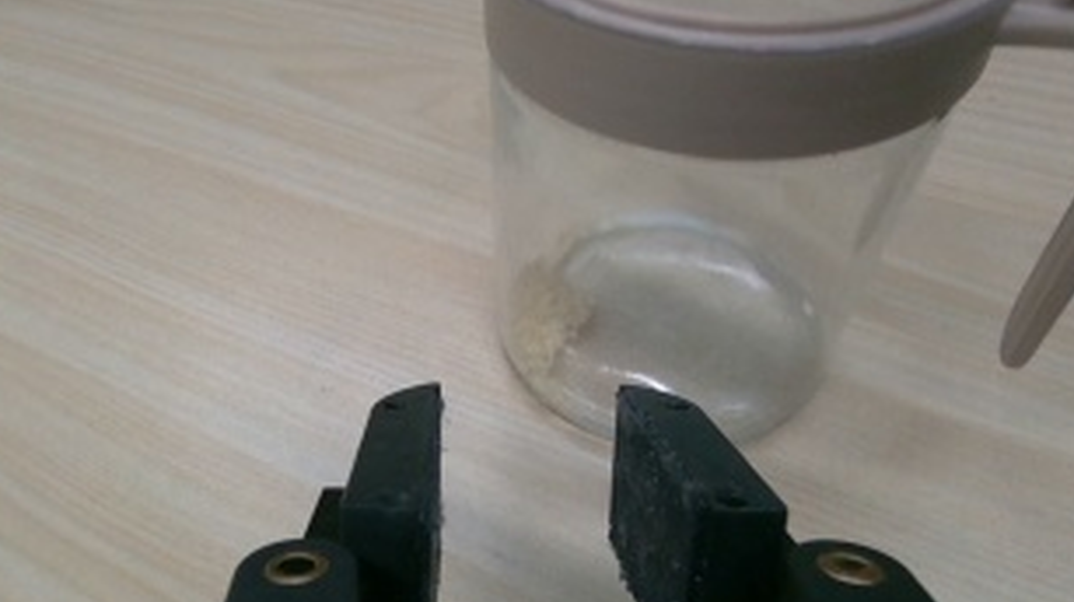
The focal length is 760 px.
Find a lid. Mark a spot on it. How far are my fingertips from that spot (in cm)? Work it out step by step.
Where the fingertips would meet: pixel (524, 443), depth ~ 11.2 cm
Lid: pixel (729, 68), depth ~ 9.7 cm
Forward = object depth - fingertip depth = 9.7 - 11.2 = -1.5 cm
Right of the fingertips ~ 2.5 cm
Down from the fingertips ~ -4.9 cm
Total distance = sqrt(forward**2 + right**2 + down**2) = sqrt((-1.5)**2 + 2.5**2 + (-4.9)**2) = 5.7 cm
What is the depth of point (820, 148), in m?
0.105
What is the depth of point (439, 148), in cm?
24.2
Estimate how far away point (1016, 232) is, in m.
0.205
